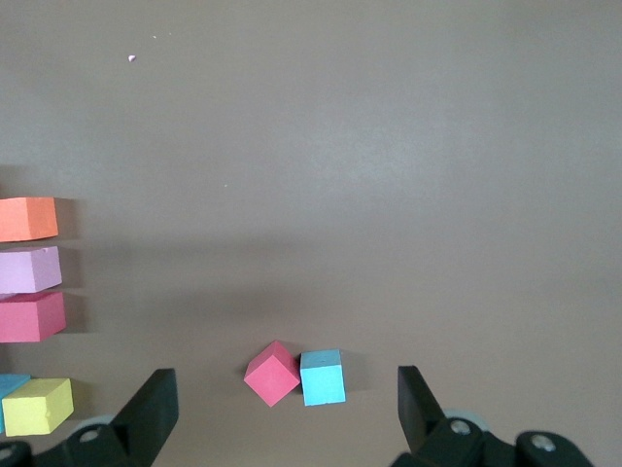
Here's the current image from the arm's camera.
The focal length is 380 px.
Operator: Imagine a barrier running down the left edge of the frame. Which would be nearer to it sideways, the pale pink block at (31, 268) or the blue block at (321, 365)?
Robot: the pale pink block
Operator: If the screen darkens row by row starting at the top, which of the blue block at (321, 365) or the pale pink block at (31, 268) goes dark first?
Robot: the pale pink block
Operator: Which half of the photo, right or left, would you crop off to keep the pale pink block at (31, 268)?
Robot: right
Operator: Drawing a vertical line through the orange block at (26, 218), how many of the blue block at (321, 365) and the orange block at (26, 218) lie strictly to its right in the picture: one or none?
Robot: one
